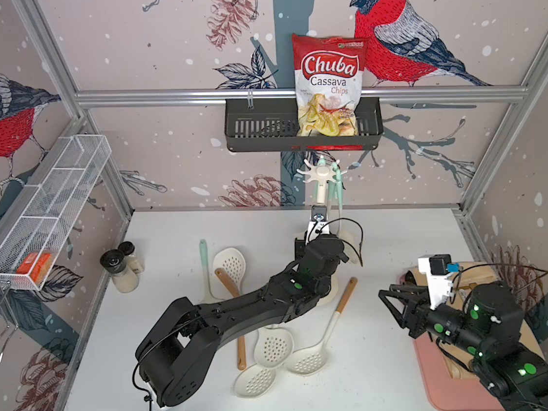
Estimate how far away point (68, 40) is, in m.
0.86
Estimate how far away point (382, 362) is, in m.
0.89
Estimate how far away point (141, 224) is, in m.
1.21
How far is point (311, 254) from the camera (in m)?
0.64
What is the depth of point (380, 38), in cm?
87.5
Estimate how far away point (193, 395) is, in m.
0.53
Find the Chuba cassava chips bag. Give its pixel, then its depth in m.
(329, 71), 0.830 m
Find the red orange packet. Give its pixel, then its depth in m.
(37, 265), 0.668 m
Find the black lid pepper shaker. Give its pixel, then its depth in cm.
(113, 260), 95.7 cm
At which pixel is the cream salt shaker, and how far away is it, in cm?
(135, 265), 103.2 cm
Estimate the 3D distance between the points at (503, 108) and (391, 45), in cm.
39.8
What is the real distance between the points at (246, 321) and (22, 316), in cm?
57.3
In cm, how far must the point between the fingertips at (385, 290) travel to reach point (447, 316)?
13.0
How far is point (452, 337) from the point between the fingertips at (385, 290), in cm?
15.0
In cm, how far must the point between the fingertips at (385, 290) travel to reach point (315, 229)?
18.4
